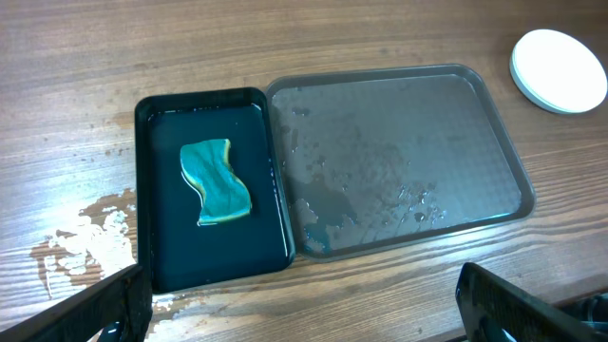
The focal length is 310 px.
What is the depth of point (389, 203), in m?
0.46
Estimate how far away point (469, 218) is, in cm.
47.4
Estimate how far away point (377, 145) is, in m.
0.50
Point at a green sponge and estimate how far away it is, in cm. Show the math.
Pixel: (210, 177)
Opposite edges: (203, 141), (227, 219)
Apparent size = √((227 - 203)² + (219 - 141)²) = 82 px
Real size ≈ 11.5 cm
Depth = focal length × real size / apparent size = 310 × 11.5 / 82 = 43.5 cm
